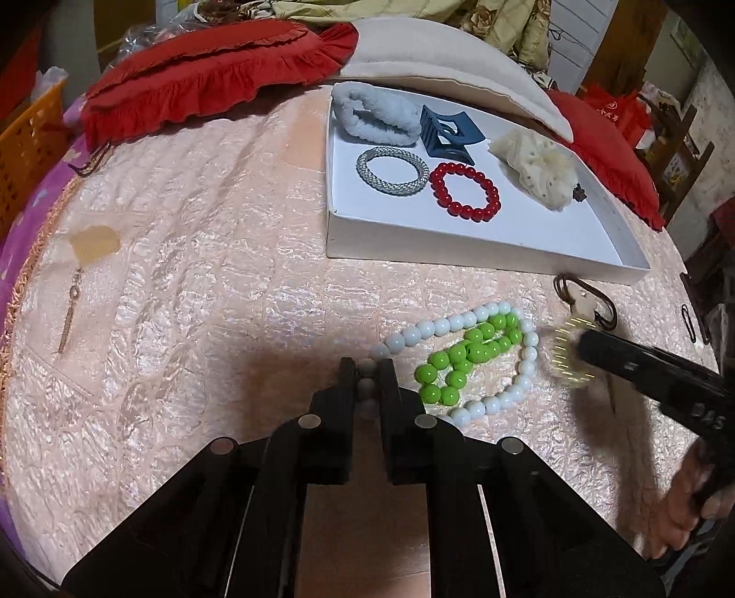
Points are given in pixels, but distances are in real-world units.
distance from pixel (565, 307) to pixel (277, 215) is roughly 21 centimeters
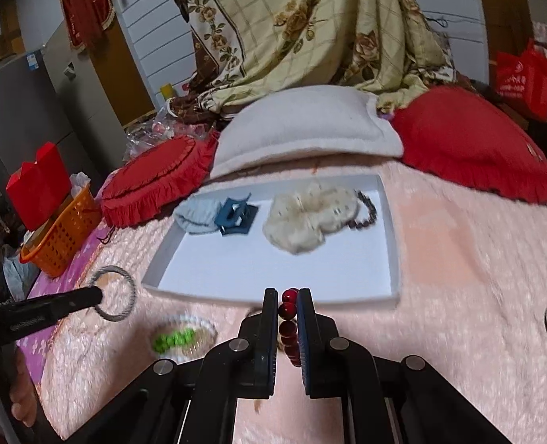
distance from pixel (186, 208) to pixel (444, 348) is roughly 40 centimeters
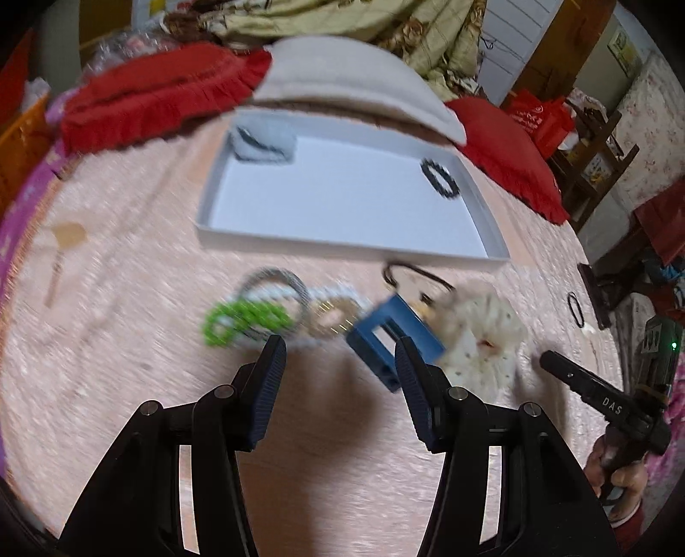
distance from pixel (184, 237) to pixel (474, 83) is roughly 118 centimeters
